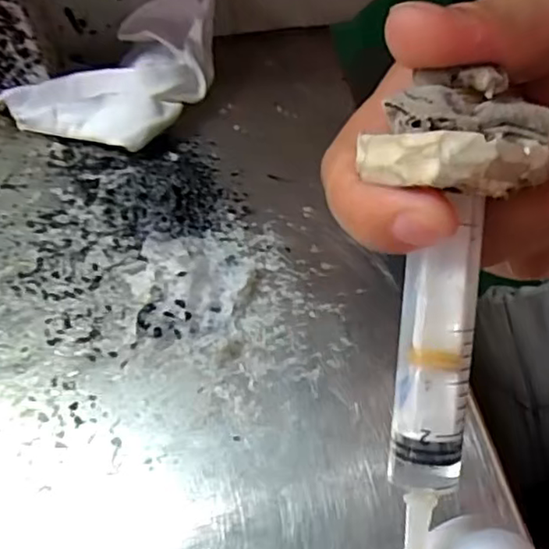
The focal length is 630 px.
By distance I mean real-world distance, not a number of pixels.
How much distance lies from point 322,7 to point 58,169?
0.576 ft

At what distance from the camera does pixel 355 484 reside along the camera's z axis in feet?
0.790

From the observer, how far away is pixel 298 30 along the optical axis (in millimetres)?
371

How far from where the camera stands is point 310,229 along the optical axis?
0.301 m

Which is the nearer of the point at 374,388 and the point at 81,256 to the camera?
the point at 374,388

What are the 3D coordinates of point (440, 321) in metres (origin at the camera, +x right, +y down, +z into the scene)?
(0.038, 0.010, 0.137)

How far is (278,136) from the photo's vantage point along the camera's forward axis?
0.335m

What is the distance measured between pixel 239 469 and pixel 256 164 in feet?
0.492

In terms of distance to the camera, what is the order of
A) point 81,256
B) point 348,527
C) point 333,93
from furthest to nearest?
point 333,93 → point 81,256 → point 348,527

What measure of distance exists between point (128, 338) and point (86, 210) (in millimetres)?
71

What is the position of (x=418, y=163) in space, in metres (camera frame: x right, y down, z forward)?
(0.029, -0.022, 0.119)

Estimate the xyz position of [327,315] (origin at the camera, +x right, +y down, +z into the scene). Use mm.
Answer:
(25, 17, 276)

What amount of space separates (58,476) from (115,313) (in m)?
0.068

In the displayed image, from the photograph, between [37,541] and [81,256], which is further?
[81,256]

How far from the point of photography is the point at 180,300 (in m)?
0.269

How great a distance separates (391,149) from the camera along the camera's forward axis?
123mm

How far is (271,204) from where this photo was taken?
0.308 m

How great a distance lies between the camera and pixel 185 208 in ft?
0.996

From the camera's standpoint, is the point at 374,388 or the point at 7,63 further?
the point at 7,63

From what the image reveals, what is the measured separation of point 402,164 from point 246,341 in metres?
0.161

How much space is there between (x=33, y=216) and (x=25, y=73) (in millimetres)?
71

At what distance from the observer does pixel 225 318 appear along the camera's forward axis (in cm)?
27.4

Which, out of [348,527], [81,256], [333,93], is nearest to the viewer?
[348,527]
